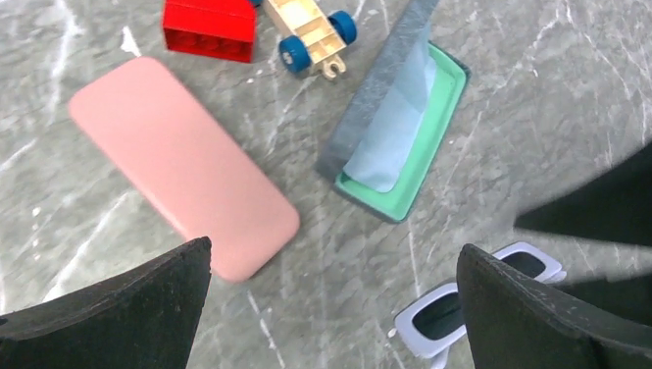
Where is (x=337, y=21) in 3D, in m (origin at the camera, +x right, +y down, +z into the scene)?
(0.010, -0.129, 0.338)

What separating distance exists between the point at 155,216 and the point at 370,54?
22.1 centimetres

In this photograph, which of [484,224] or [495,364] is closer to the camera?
[495,364]

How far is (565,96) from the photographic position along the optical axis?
41.8 cm

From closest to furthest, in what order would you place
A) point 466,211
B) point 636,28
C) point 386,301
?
1. point 386,301
2. point 466,211
3. point 636,28

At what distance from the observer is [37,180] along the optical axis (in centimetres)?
29.2

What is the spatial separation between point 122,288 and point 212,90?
0.26 m

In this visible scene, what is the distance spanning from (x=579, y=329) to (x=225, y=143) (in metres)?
0.26

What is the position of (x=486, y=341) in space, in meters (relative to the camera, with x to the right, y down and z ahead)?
(0.044, 0.043, 0.113)

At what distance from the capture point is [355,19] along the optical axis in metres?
0.38

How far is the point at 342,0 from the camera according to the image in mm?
380

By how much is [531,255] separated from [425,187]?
108 mm

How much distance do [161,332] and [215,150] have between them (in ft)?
0.63

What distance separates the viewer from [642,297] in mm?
157

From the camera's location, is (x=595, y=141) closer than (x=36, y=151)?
No

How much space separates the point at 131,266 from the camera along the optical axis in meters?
0.29

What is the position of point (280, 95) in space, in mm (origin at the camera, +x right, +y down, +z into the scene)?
(-36, -71, 346)

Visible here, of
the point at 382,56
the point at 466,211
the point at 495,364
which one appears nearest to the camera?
the point at 495,364

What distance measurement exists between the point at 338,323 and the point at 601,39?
414mm

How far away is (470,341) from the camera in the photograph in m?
0.13

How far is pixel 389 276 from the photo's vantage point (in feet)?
1.09

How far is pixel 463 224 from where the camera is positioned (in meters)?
0.36

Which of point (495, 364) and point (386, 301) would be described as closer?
point (495, 364)
